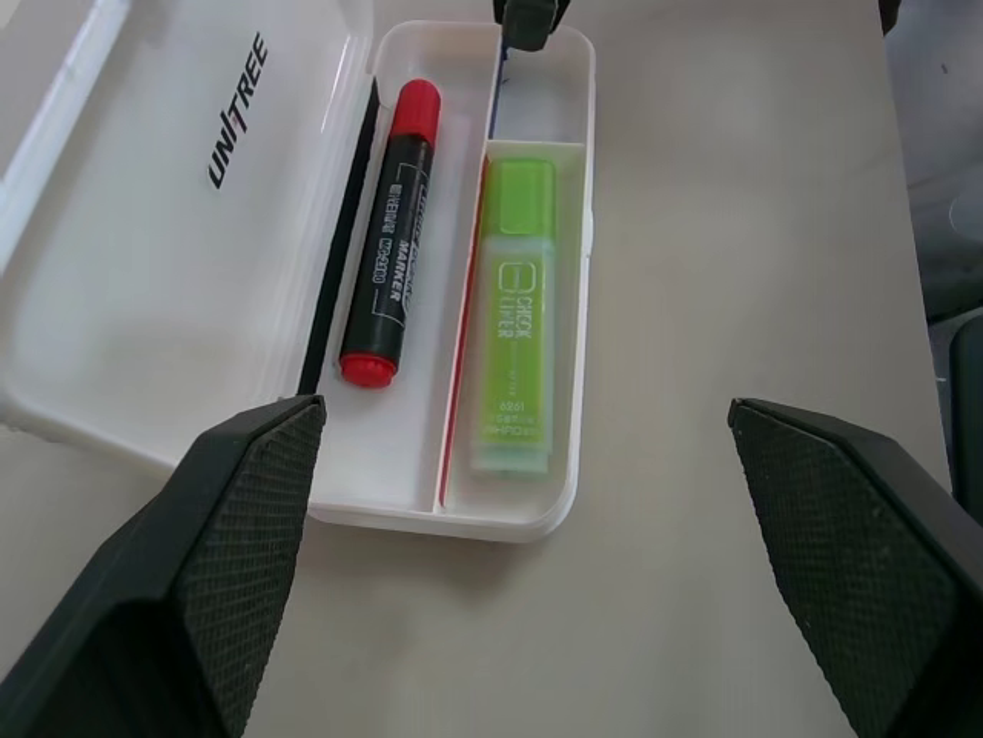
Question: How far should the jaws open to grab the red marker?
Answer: 1.7 cm

